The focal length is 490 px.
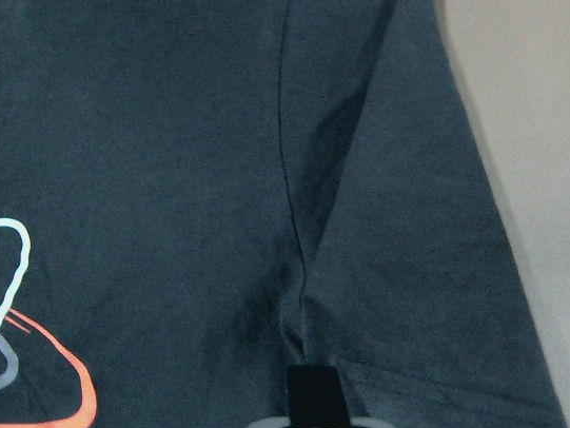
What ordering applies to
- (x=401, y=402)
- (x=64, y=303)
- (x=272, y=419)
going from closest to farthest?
(x=272, y=419) < (x=401, y=402) < (x=64, y=303)

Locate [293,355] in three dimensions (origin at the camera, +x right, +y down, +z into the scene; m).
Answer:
(0.003, 0.055, 0.189)

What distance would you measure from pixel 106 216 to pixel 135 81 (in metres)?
0.062

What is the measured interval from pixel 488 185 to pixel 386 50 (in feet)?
0.229

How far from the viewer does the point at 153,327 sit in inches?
7.92

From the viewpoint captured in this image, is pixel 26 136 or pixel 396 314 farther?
pixel 26 136

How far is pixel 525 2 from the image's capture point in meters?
0.215

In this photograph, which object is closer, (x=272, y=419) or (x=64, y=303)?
(x=272, y=419)

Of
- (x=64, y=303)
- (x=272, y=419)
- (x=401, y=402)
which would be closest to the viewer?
(x=272, y=419)

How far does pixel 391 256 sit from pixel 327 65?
0.274ft

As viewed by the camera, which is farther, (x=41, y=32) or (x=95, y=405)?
(x=41, y=32)

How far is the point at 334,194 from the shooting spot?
0.201m

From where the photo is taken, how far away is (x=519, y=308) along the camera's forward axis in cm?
18.6

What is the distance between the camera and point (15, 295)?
0.696ft

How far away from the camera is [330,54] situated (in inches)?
8.12

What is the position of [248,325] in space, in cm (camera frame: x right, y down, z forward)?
(-1.5, 4.4, 19.2)

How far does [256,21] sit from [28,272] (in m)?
0.150

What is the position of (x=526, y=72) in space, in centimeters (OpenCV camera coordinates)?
(10.1, -5.9, 20.7)

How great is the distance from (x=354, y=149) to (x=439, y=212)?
0.042 m

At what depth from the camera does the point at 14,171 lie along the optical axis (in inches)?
8.63

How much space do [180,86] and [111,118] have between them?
3.5 centimetres

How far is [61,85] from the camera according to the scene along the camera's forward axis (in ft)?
0.730

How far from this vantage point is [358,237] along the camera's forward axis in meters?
0.194
